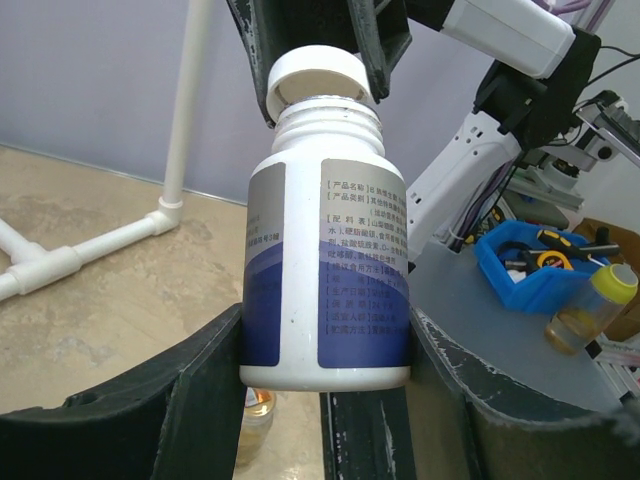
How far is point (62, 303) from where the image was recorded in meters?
0.512

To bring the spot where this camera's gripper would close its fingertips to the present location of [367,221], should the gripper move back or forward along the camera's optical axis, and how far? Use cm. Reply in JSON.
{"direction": "back", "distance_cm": 3.2}

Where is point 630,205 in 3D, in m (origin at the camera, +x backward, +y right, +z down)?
(-2.443, 1.859, -0.207)

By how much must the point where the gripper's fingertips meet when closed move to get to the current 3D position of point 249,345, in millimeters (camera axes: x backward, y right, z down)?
(31, -22, 3)

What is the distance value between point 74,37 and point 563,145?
845 millimetres

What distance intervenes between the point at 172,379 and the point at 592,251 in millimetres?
899

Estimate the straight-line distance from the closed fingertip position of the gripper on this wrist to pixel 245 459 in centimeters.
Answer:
32.7

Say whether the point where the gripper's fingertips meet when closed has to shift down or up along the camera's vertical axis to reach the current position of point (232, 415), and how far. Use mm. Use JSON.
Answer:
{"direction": "down", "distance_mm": 22}

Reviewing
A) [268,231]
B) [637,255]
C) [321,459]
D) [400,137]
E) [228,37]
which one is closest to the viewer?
[268,231]

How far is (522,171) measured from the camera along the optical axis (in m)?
1.354

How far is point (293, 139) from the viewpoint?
0.131 metres

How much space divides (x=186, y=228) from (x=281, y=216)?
603 mm

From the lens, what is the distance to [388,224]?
0.121 m

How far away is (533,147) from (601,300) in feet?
1.149

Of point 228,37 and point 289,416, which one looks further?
point 228,37

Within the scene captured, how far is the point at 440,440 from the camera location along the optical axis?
0.087m

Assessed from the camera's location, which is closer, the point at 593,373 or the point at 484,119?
the point at 484,119

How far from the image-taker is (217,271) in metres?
0.634

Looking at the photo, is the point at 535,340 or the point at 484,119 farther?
the point at 535,340

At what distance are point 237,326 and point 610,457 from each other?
9.9cm

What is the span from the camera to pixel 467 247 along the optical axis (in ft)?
2.993

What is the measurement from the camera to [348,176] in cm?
11.8

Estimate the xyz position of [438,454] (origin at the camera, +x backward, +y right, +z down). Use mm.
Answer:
(-90, 25, 46)

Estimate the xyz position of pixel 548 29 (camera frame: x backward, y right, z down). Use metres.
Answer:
(-0.388, 0.214, -0.197)

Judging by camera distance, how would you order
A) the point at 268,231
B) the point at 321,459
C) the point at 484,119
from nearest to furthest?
1. the point at 268,231
2. the point at 321,459
3. the point at 484,119

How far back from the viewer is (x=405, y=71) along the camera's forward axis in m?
0.713

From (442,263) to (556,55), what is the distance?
481mm
